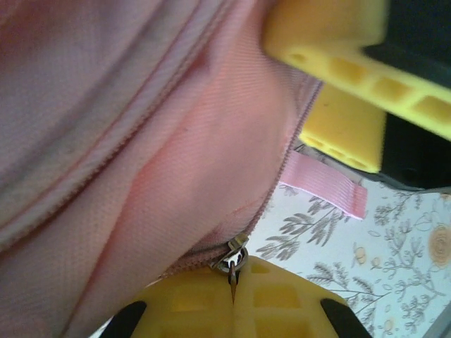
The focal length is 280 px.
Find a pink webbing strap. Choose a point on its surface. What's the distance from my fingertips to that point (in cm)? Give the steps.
Where the fingertips would meet: pixel (233, 269), depth ~ 9.4 cm
Pink webbing strap: pixel (306, 174), depth ~ 19.6 cm
Forward = object depth - fingertip depth = 19.6 - 9.4 = 10.2 cm
Right of the fingertips ~ 5.4 cm
Down from the fingertips ~ -3.1 cm
Total distance = sqrt(forward**2 + right**2 + down**2) = sqrt(10.2**2 + 5.4**2 + (-3.1)**2) = 12.0 cm
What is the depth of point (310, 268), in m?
0.20
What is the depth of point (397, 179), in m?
0.13
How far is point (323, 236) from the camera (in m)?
0.20
